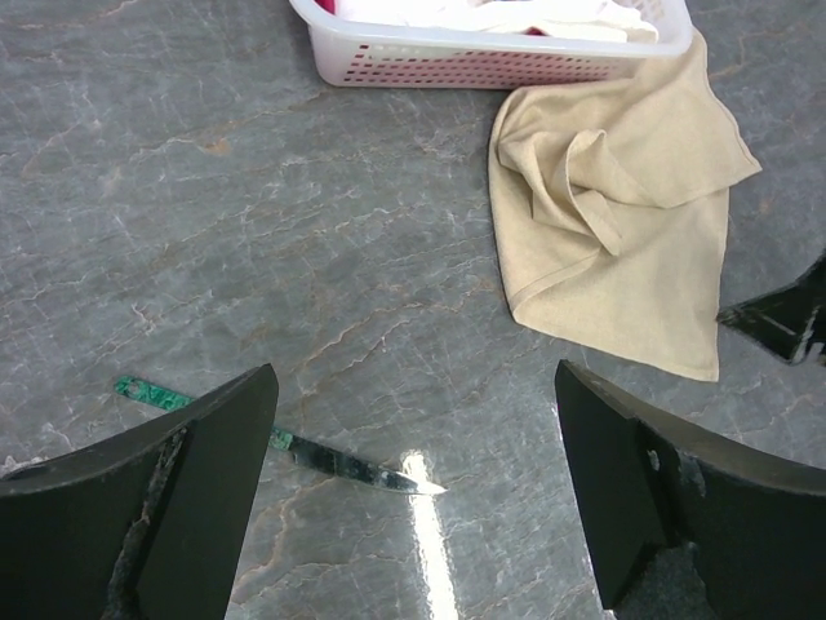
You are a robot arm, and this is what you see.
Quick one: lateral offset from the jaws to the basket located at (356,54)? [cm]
Left by 4.3 centimetres

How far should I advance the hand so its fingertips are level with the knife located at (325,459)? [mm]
64 millimetres

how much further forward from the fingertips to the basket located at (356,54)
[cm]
29.3 centimetres

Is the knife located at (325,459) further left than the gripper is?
Yes

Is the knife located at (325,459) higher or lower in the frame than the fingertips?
Lower

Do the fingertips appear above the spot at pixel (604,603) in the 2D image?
Yes

